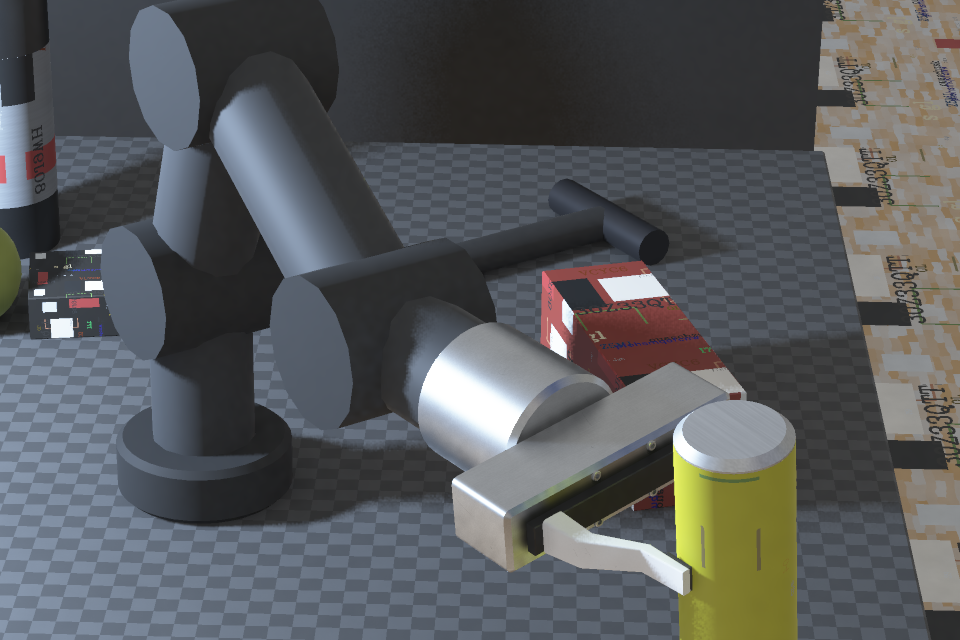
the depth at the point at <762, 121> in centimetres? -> 240
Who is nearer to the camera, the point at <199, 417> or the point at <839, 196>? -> point at <199, 417>
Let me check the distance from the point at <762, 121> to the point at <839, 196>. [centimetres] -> 173
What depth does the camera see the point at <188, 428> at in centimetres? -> 168
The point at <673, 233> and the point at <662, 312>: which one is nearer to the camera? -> point at <662, 312>
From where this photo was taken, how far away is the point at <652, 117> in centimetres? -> 240
